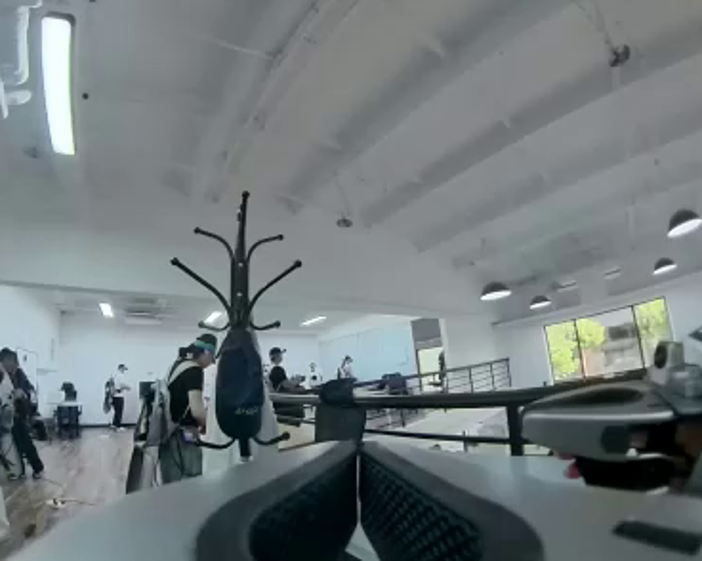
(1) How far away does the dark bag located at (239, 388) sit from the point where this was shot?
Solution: 0.63 m.
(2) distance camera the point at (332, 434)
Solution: 1.60 m.
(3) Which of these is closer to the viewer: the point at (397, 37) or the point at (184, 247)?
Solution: The point at (397, 37).
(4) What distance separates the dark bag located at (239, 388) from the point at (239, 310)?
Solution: 0.24 m.
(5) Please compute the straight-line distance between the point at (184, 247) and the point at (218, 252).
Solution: 0.42 m.
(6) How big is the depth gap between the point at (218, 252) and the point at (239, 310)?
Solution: 2.63 m.
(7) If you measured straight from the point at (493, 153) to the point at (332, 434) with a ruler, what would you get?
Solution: 3.41 m.
